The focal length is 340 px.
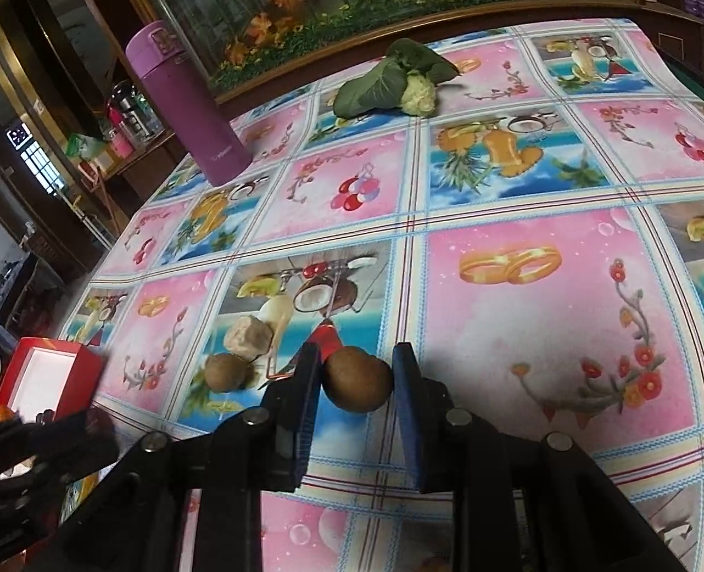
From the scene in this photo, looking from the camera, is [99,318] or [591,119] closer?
[591,119]

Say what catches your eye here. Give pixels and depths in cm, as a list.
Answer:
- brown round fruit (358, 383): 11.6 cm

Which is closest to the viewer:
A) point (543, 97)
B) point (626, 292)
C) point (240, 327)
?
point (626, 292)

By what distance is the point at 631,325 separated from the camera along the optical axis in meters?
0.109

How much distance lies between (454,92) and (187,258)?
32.5cm

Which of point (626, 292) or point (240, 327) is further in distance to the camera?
point (240, 327)

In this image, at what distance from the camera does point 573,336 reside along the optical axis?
121mm

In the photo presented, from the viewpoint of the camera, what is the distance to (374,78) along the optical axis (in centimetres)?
30.7

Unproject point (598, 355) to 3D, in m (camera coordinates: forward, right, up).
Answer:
(0.110, 0.101, -0.030)

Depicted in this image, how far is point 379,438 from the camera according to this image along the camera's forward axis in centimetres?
13.0

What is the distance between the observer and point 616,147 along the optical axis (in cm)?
17.2

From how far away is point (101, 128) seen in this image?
1.484m

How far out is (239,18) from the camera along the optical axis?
0.937 metres

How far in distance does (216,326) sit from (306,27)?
121.7 cm

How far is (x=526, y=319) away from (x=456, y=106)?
0.245 meters

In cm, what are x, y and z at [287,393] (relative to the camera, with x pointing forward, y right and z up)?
(9.3, -1.8, -3.1)

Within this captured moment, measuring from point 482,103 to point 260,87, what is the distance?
1125 mm

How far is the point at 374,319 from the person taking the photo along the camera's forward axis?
0.556ft
